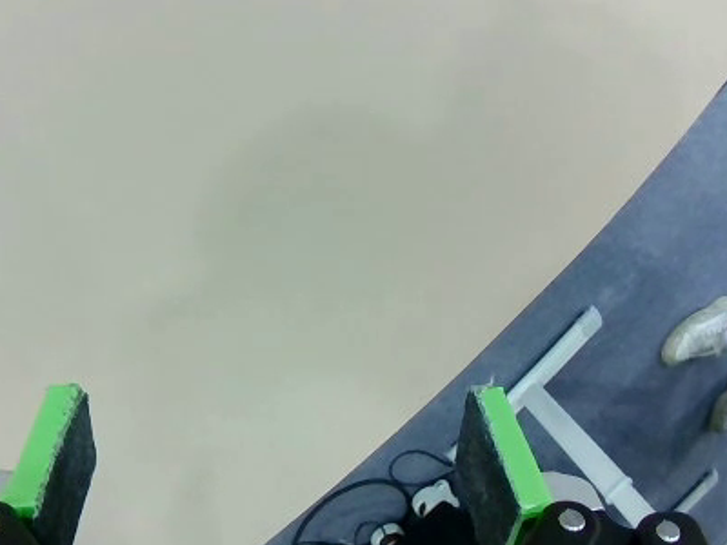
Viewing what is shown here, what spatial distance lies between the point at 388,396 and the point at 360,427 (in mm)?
24

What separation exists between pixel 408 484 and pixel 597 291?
64.6cm

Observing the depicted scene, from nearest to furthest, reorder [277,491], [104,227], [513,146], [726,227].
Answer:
[104,227], [513,146], [277,491], [726,227]

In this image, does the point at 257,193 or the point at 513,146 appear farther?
the point at 513,146

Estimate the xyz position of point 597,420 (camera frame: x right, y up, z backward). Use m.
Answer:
(0.633, -0.397, -1.681)

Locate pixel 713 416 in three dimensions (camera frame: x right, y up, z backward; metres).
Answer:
(1.096, -0.451, -1.835)

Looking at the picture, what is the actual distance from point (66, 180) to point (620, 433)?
5.790 ft

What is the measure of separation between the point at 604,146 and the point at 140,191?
0.250m

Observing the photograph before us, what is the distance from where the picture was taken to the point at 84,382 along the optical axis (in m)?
0.313

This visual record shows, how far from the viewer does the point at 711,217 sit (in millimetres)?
1550

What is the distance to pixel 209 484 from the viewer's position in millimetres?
359

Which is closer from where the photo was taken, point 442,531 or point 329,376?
point 329,376

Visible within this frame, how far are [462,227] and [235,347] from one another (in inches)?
5.24

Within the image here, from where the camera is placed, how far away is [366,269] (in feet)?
1.106

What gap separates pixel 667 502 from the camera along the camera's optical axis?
1971 millimetres

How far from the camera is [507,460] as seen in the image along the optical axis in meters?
0.111

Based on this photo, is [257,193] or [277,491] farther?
[277,491]

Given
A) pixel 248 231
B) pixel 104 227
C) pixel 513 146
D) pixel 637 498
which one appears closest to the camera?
pixel 104 227

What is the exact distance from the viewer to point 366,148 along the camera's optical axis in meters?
0.313

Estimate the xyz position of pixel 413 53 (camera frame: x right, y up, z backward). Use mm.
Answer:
(25, 103, -303)

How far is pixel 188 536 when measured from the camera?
370 millimetres

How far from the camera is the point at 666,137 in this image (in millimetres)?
366

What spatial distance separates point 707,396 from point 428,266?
6.006 ft
